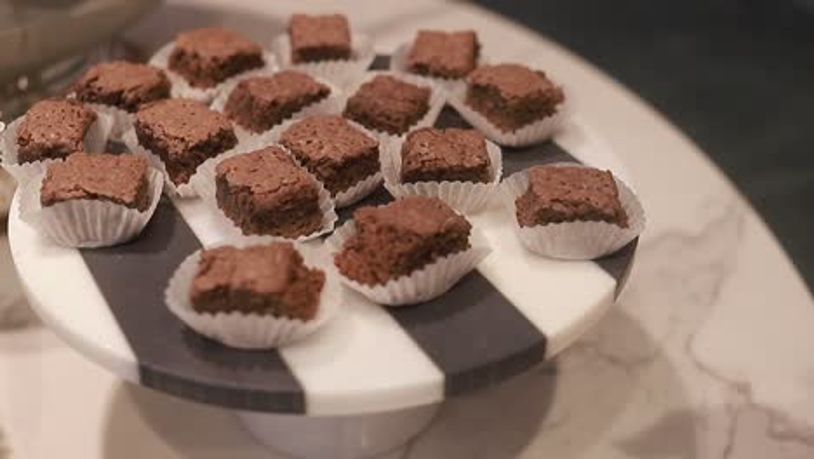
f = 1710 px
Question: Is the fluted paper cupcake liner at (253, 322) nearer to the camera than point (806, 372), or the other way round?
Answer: fluted paper cupcake liner at (253, 322)

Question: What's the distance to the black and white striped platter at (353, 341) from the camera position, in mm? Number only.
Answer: 707

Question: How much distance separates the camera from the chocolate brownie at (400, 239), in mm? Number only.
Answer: 721

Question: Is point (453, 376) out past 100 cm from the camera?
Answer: Nope.

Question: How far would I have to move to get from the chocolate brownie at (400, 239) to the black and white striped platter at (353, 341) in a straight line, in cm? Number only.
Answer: 4.9

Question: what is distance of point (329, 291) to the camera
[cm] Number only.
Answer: 71.8

